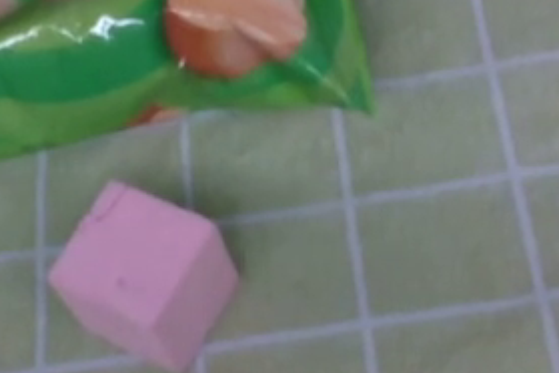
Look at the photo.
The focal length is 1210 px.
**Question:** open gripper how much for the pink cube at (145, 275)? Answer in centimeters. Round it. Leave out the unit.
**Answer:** 5

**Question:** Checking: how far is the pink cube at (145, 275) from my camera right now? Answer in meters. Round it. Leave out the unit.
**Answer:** 0.32

